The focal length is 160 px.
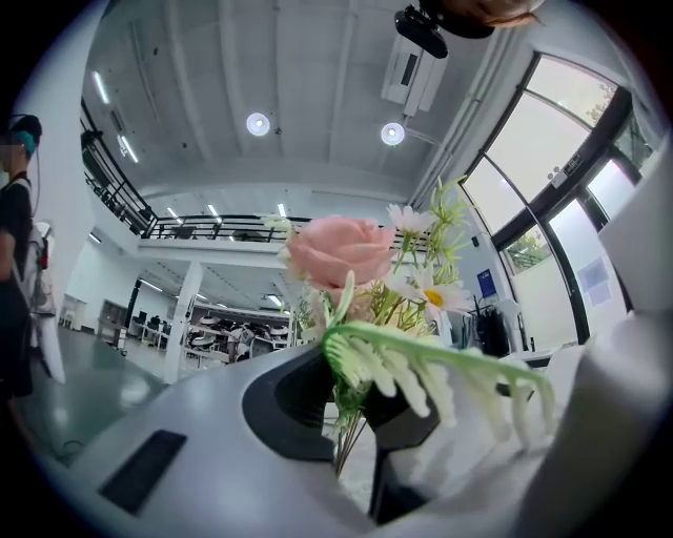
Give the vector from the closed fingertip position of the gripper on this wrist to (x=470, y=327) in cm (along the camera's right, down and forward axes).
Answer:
(235.6, 105.3, 211.3)

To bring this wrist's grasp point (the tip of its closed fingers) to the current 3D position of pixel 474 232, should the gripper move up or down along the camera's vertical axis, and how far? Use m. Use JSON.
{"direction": "up", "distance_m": 0.741}

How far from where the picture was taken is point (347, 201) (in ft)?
14.925

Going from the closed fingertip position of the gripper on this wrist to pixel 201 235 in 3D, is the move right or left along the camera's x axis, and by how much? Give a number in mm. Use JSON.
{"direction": "left", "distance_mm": 3436}

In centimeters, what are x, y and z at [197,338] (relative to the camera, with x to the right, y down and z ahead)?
(-271.6, 143.5, 232.2)

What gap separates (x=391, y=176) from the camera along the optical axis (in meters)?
4.847

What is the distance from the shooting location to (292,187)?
4339mm

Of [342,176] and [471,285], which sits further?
[342,176]

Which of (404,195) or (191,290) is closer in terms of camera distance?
(191,290)

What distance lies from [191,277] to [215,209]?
3923mm

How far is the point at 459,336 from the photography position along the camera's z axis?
2662mm

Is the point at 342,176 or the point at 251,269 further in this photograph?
the point at 342,176

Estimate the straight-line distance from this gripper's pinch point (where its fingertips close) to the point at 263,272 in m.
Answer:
3.532

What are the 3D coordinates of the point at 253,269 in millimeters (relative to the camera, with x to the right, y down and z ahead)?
(-1739, 91, 3097)

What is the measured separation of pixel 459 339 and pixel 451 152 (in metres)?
4.268

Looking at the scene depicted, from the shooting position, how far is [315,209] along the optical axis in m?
4.369

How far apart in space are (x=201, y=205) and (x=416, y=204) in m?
7.848

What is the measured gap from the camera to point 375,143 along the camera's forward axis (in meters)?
4.012

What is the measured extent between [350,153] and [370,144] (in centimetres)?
69.0

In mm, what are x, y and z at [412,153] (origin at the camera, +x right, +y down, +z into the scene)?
(2289, -3385, 3972)

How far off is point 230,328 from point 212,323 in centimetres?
43.6

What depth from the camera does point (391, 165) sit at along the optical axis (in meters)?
4.487

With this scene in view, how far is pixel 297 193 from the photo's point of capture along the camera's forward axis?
15.265ft

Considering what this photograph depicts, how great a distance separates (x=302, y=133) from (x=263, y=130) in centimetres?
138.0

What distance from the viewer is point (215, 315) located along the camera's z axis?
107.38 inches
